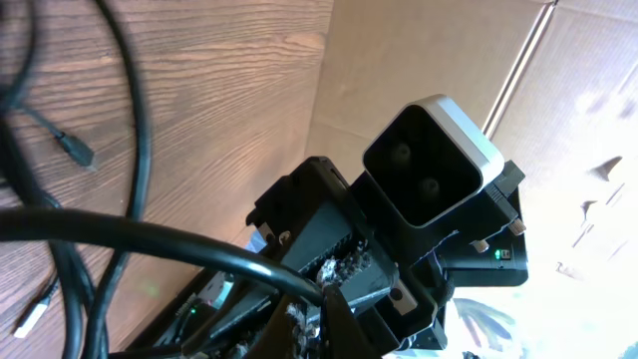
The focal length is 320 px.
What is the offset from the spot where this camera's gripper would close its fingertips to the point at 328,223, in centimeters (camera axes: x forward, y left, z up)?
(4.9, -0.5, 1.4)

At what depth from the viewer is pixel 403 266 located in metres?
0.17

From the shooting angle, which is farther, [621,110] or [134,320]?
[621,110]

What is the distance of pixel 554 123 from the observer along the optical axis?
716mm

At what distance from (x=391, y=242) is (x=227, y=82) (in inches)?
14.18

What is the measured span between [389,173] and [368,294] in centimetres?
5.2

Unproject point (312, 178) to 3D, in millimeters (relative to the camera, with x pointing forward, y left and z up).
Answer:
(161, 4, 1)

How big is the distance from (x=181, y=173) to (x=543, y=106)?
750 millimetres

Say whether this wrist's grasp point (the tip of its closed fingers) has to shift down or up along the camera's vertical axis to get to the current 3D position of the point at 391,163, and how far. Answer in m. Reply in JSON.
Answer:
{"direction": "up", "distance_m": 0.041}

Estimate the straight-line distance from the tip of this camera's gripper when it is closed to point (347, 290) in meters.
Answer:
0.04

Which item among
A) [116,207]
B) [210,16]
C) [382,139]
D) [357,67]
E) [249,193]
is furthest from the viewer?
[357,67]

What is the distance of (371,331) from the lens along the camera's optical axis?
0.567 feet

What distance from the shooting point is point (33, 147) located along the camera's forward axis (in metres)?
0.23

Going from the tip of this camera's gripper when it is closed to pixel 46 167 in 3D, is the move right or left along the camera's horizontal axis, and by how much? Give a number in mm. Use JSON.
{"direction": "left", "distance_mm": 207}

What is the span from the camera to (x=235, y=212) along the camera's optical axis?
617 mm

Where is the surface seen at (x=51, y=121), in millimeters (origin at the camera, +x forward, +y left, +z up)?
(235, 197, 44)

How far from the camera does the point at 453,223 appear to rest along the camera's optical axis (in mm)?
138

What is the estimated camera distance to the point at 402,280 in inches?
6.45

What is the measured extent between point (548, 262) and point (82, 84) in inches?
41.14

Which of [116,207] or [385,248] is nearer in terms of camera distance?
[385,248]

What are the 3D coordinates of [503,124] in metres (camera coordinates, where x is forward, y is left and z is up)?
(0.751, -0.429, 0.131)

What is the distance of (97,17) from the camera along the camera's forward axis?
0.795 feet

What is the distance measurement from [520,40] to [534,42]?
0.03 metres

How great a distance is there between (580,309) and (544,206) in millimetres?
338

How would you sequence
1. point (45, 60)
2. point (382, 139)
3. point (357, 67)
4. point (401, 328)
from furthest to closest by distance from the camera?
point (357, 67) > point (45, 60) > point (401, 328) > point (382, 139)

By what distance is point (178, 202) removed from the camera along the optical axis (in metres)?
0.43

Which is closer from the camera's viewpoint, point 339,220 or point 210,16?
point 339,220
